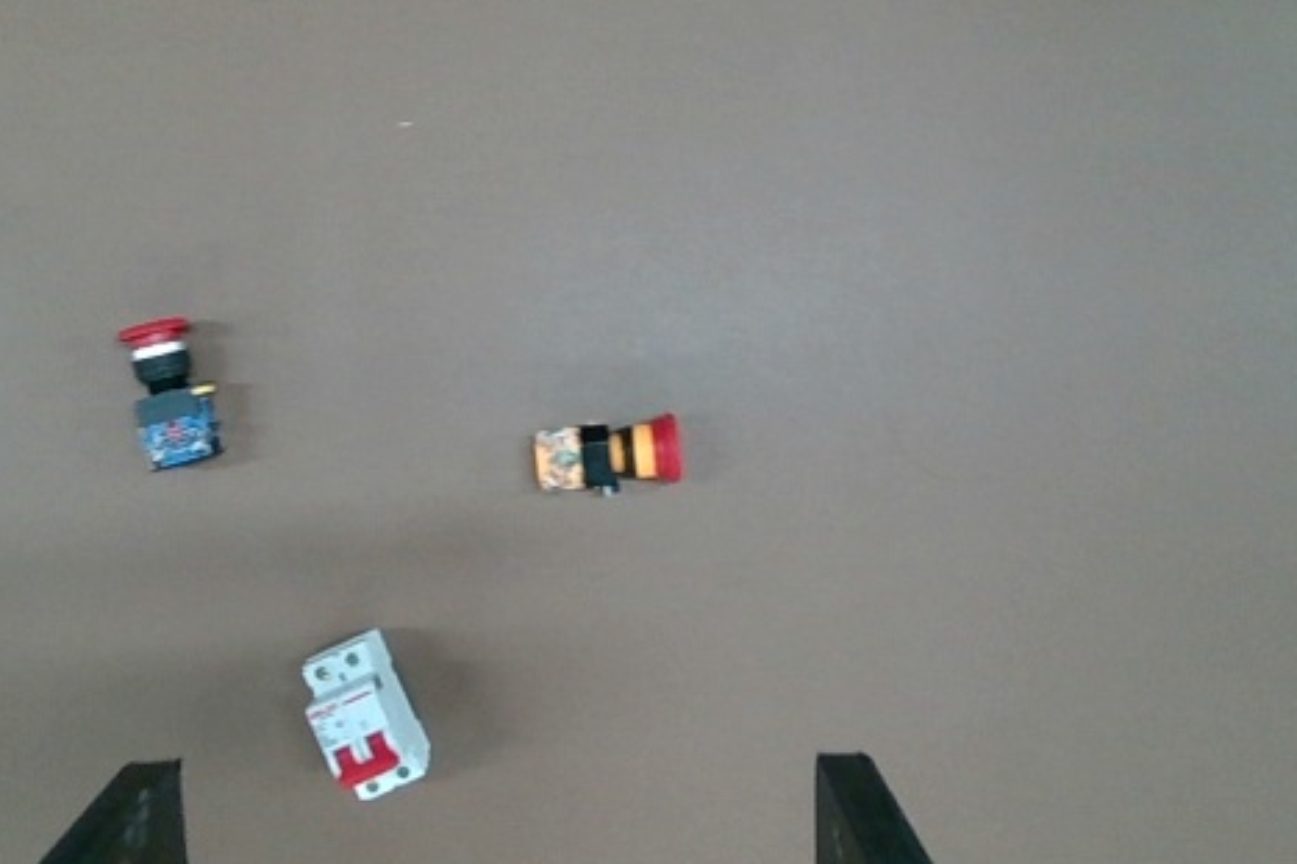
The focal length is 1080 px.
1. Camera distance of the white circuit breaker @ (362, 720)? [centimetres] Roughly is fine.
53 cm
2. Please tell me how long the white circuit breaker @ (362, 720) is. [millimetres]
78 mm
